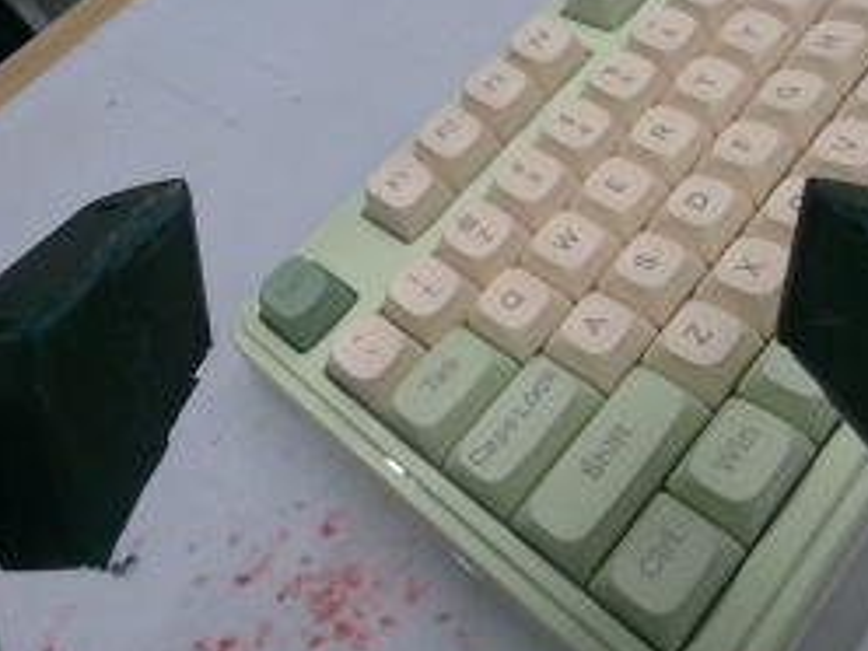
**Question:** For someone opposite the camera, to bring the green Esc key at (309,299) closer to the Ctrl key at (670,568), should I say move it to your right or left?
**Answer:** Left.

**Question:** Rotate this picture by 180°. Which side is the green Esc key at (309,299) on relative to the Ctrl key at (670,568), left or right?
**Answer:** Right.

